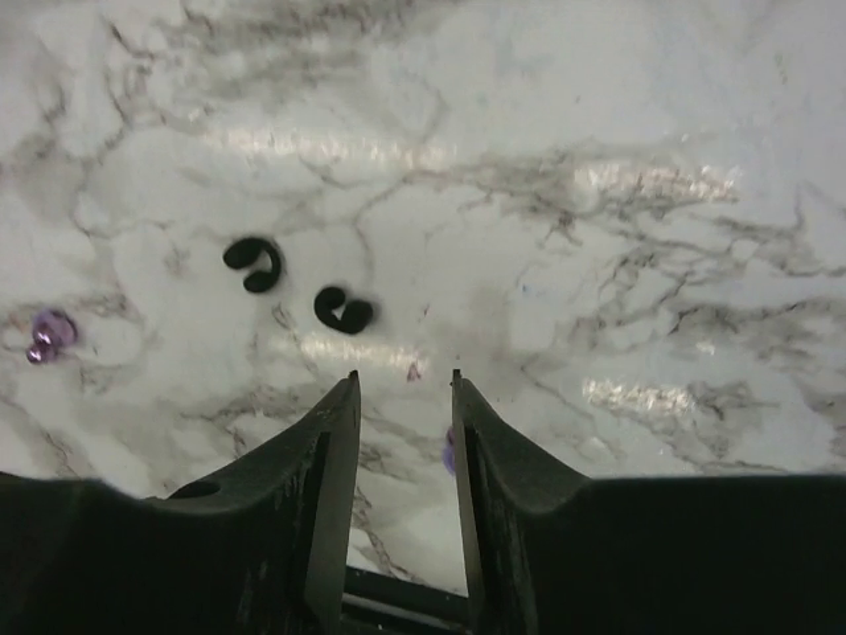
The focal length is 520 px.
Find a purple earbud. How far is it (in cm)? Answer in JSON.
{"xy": [54, 330], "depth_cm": 26.4}
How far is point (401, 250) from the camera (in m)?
0.234
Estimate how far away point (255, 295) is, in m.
0.251
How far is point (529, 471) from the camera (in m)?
0.081
